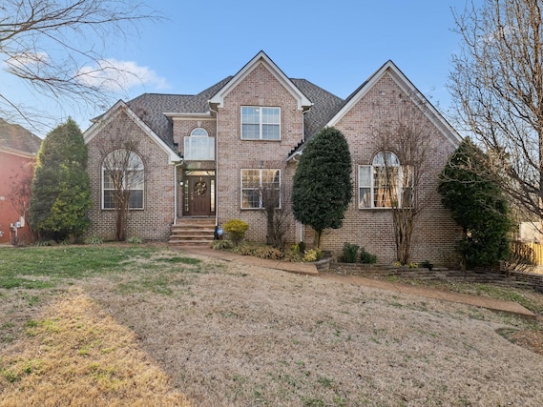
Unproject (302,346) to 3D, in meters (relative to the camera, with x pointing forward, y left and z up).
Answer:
(3.97, -0.39, -1.78)

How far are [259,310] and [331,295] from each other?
225 cm

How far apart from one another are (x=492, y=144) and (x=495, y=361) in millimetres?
3711

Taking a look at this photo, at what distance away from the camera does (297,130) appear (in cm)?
1343

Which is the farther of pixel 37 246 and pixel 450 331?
pixel 37 246

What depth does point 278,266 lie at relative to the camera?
9208 mm

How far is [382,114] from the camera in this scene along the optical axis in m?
12.5

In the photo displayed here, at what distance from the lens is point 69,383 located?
279cm

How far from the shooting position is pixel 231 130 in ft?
43.3

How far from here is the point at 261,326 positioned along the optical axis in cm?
451

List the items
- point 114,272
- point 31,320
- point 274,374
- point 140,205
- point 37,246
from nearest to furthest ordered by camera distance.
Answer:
point 274,374 < point 31,320 < point 114,272 < point 37,246 < point 140,205

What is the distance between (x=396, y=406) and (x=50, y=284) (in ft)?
18.6

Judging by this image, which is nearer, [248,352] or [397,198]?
[248,352]

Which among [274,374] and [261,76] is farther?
[261,76]

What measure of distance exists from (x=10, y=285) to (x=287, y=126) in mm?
10634

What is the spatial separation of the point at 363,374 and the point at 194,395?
1.79 m

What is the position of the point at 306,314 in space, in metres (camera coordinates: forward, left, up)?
(5.27, -0.58, -1.83)

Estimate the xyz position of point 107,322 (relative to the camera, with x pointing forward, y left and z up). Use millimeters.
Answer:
(4071, 2119, -1539)

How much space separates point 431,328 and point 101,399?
5.02 meters

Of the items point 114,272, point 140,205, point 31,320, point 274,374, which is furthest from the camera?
point 140,205

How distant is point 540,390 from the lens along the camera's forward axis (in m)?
3.51

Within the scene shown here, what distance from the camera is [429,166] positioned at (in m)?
12.4

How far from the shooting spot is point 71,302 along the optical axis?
4659mm
